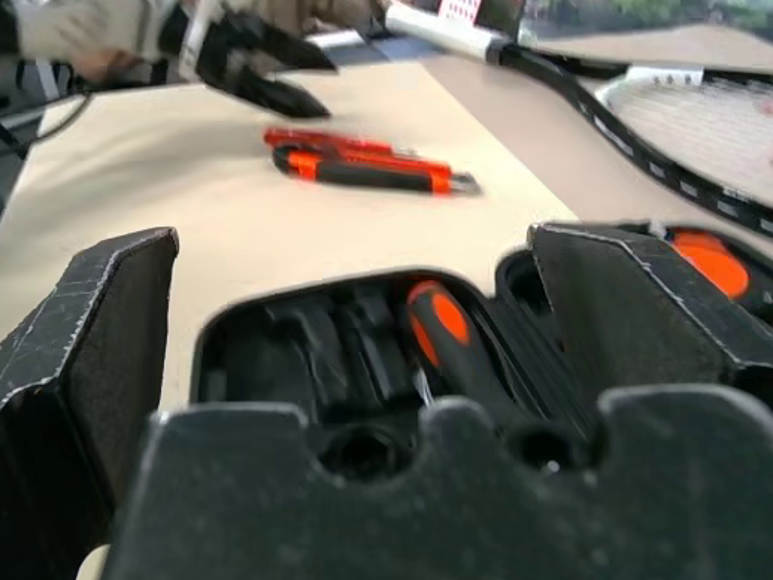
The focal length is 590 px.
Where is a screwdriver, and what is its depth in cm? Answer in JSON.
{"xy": [449, 340], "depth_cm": 25.7}
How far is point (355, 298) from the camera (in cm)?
29.2
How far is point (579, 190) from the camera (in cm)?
40.7
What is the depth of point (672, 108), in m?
0.501
